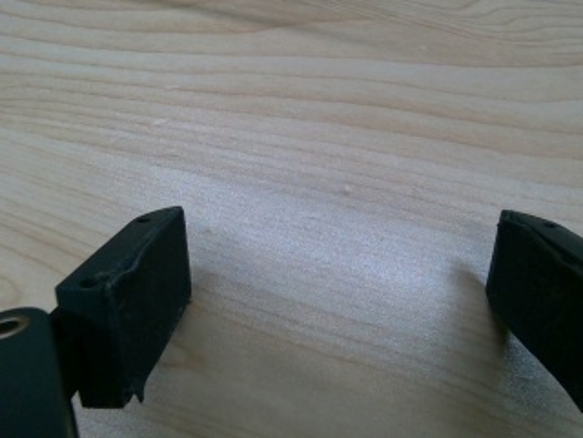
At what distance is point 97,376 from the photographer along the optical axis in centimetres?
6.4

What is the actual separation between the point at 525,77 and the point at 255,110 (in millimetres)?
94

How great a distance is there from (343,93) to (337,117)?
1.1cm

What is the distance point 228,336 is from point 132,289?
0.037 meters

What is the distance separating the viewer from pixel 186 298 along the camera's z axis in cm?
9.9

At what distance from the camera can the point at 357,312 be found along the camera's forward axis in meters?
0.099

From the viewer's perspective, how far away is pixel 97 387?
6.5 cm

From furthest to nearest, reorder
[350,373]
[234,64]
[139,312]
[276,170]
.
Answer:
[234,64] > [276,170] > [350,373] > [139,312]

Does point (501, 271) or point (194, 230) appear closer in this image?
point (501, 271)

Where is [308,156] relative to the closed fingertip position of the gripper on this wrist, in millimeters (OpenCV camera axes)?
(-7, -26, 9)

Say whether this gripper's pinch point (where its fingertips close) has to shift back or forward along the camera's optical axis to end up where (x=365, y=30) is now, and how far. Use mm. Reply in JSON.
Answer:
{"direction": "forward", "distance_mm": 35}

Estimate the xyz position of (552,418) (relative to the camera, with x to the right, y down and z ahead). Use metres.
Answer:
(0.059, 0.045, 0.086)

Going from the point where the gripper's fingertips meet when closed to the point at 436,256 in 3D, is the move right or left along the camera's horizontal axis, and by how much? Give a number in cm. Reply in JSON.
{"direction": "right", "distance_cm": 2.6}

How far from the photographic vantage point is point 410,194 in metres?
0.114

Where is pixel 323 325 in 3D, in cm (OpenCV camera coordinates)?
(0.8, 2.6, 9.8)

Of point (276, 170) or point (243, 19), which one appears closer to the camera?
point (276, 170)

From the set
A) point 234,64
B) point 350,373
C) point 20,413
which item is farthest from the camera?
point 234,64

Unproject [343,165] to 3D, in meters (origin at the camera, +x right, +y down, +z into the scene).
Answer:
(0.016, -0.016, 0.119)

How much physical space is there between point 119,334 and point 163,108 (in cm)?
8.9

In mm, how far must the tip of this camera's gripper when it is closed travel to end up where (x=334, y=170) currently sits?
22

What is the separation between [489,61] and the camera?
138mm

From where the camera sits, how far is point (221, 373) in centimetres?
9.3

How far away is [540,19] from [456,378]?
0.457 feet

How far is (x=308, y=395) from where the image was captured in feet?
0.297

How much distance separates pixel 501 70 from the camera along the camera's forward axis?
136 mm

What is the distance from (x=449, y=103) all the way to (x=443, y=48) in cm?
2.7

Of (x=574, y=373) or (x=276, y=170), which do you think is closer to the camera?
(x=574, y=373)
